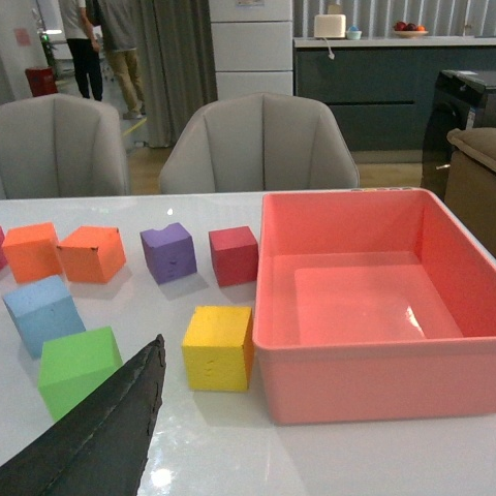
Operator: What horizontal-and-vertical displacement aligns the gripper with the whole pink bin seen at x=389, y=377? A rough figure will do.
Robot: right: 8 centimeters / down: 19 centimeters
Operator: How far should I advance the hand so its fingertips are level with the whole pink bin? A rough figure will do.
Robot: 17 centimeters
